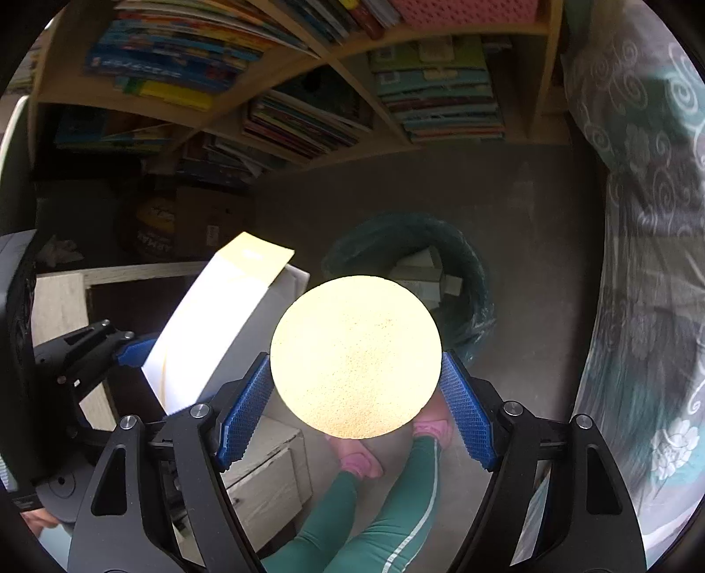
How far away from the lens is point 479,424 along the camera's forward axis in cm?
7.2

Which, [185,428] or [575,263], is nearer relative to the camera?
[185,428]

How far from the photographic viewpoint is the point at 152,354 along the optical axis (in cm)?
13.5

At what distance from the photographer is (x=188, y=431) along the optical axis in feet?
0.20

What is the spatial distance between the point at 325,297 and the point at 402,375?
1.89 inches

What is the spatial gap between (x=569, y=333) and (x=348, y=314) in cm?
60.8

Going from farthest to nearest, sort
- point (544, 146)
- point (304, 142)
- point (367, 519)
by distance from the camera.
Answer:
point (367, 519) → point (304, 142) → point (544, 146)

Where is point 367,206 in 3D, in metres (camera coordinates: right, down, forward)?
(0.028, -0.203, 0.657)

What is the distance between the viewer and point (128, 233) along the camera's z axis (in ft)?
1.66

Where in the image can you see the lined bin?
(468, 283)

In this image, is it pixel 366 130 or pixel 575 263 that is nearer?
pixel 575 263

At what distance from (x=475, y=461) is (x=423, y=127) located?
843 mm

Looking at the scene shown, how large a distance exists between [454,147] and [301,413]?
637 millimetres

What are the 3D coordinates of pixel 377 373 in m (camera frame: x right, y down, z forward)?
(0.008, 0.035, 0.107)

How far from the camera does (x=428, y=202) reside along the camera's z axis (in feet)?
1.94

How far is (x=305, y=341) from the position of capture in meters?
0.11

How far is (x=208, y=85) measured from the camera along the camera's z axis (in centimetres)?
31.0

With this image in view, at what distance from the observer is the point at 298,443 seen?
2.641 ft
